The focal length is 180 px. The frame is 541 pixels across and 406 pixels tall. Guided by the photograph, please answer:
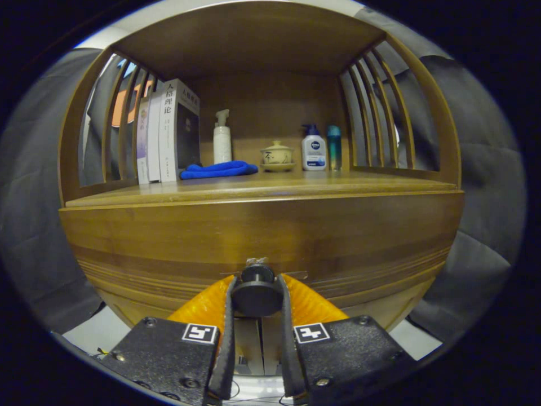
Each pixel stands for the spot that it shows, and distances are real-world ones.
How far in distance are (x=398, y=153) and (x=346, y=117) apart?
0.772ft

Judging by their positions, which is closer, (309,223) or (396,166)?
(309,223)

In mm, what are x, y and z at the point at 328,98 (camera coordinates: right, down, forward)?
(173, -347, 424)

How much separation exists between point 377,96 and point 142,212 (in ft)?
1.505

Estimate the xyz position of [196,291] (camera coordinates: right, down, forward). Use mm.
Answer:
(-68, 95, 140)

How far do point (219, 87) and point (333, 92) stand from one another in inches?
13.16

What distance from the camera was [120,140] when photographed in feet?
0.808

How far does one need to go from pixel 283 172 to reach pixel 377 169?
0.214m

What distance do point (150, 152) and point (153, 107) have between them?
0.121 meters

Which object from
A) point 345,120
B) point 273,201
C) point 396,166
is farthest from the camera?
point 345,120

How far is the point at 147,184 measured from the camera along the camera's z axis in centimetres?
29.3

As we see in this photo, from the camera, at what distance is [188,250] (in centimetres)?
13.3

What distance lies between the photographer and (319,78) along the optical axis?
40.5 centimetres

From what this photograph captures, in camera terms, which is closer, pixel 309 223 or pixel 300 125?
pixel 309 223

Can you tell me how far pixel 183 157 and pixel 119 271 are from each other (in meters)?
0.296

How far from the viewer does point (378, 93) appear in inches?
10.16

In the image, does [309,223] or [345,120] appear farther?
[345,120]

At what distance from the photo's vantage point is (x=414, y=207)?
0.451 ft

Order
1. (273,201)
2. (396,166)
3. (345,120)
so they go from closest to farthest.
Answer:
(273,201) → (396,166) → (345,120)

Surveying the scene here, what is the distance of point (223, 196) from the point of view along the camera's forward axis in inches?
5.17

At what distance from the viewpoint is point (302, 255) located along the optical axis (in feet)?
0.457

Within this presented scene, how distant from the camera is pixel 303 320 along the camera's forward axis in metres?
0.076

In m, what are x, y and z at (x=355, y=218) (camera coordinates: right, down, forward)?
(0.069, 0.014, 0.135)
